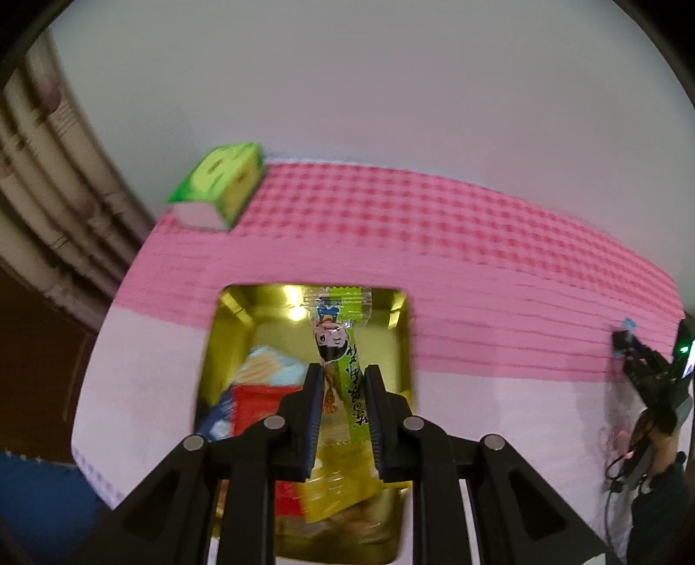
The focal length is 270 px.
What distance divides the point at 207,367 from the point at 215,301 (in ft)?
0.33

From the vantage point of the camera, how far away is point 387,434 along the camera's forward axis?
7.0 centimetres

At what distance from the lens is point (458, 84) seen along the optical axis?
0.23m

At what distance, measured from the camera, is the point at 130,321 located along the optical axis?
28.2cm

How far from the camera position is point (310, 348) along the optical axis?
25.6 cm

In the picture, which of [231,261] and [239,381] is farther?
[231,261]

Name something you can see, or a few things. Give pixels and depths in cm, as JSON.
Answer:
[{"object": "red packet", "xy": [256, 404], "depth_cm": 19.2}, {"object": "gold tray", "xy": [226, 322], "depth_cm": 24.3}, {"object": "long green snack packet", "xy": [341, 361], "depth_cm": 10.9}, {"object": "yellow packet", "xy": [343, 487], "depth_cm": 14.3}, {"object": "green box", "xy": [222, 183], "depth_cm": 29.8}]

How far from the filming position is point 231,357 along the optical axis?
0.25 metres

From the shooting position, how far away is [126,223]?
23.08 inches

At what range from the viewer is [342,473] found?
14.5cm

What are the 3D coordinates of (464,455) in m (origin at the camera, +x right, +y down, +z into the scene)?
(0.035, 0.044, 0.061)

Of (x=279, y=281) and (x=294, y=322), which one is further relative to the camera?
(x=279, y=281)

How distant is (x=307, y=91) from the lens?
0.955 ft

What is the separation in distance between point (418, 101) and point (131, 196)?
0.79 m

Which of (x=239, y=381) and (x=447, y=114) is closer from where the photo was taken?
(x=239, y=381)

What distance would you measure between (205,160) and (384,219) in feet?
0.93

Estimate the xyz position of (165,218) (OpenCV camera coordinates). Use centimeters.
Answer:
(-30.1, -13.7, 36.6)

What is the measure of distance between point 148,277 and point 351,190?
0.32 meters
